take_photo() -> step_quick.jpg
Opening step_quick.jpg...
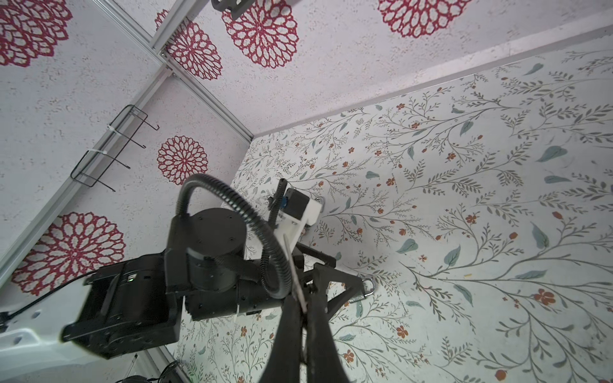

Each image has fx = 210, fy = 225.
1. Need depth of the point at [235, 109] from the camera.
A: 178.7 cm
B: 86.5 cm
B: 86.5 cm
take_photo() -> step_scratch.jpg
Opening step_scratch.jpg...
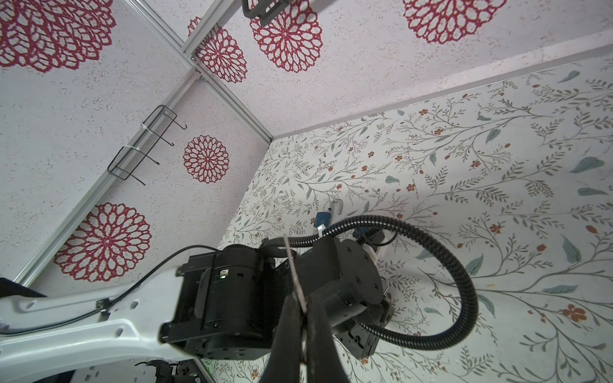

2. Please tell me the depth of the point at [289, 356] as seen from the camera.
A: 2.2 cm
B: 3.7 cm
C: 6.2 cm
C: 6.2 cm
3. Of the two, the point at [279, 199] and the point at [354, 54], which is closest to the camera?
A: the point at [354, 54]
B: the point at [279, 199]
A: the point at [354, 54]
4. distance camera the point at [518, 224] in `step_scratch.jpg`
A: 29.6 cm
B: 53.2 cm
A: 29.6 cm
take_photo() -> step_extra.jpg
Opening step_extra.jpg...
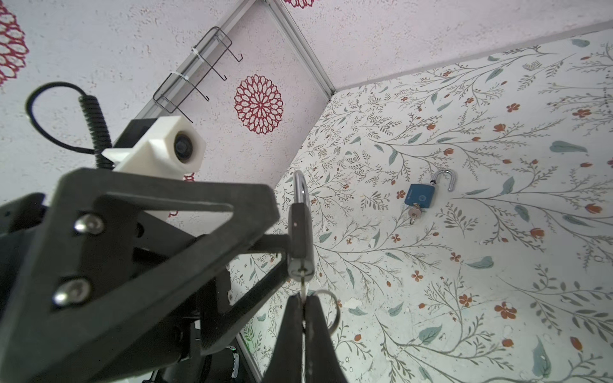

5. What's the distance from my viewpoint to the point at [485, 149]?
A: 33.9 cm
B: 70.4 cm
A: 33.9 cm
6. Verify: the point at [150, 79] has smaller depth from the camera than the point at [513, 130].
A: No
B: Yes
A: No
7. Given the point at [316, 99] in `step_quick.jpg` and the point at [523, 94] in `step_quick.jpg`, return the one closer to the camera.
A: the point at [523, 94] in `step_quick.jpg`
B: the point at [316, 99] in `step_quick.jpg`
A: the point at [523, 94] in `step_quick.jpg`
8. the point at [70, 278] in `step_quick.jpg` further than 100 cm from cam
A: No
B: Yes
A: No
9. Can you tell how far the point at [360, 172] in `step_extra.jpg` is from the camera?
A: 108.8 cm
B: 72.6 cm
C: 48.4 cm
C: 48.4 cm
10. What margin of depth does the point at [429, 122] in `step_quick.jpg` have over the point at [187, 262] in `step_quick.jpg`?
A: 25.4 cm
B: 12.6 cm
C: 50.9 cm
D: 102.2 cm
A: 25.4 cm
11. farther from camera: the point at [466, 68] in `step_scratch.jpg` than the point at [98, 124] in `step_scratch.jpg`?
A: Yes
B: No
B: No
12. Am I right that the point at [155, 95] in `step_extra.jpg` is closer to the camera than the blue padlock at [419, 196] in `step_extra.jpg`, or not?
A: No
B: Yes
A: No
